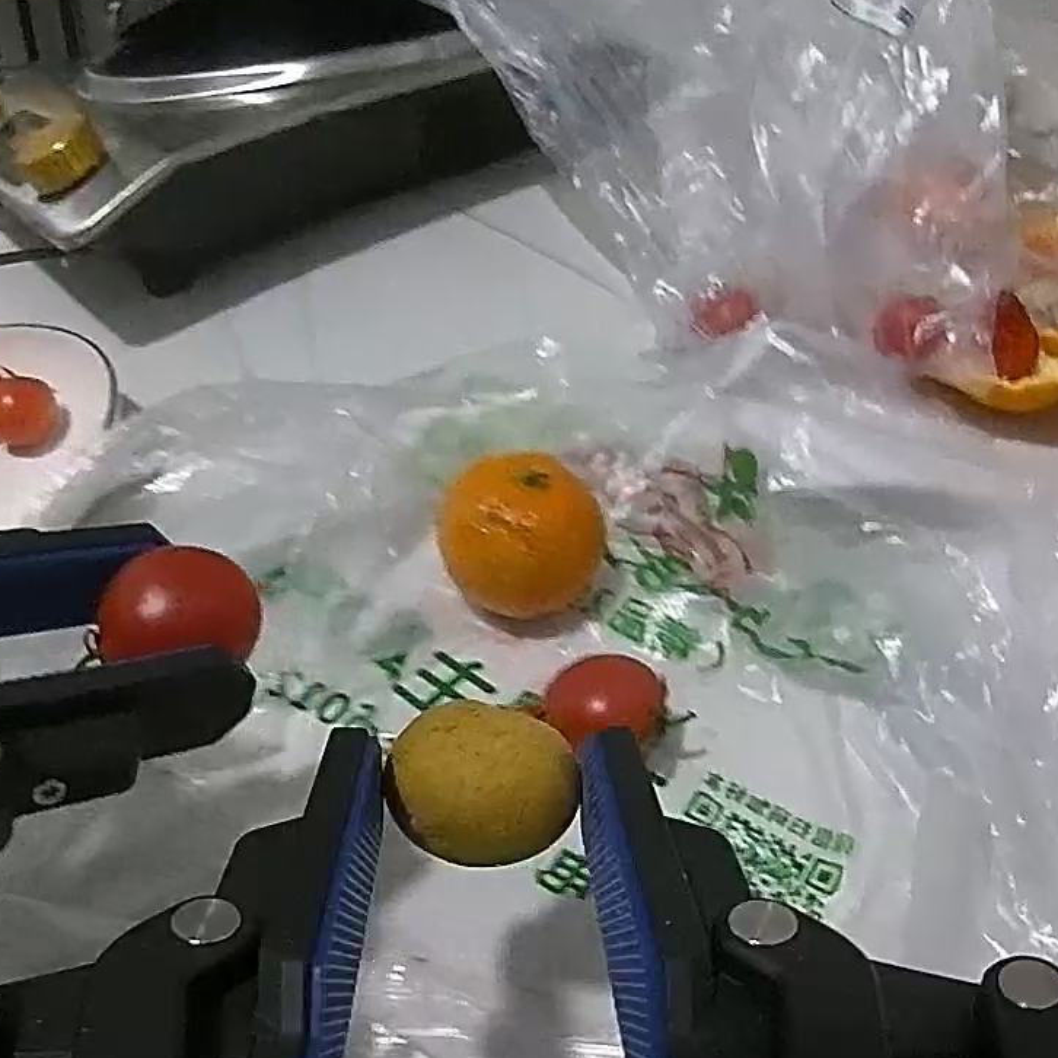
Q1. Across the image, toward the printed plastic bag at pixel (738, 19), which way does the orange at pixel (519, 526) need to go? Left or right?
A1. right

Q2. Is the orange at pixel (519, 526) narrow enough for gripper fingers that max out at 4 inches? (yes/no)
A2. yes

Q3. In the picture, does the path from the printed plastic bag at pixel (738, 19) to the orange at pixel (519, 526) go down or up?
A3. down

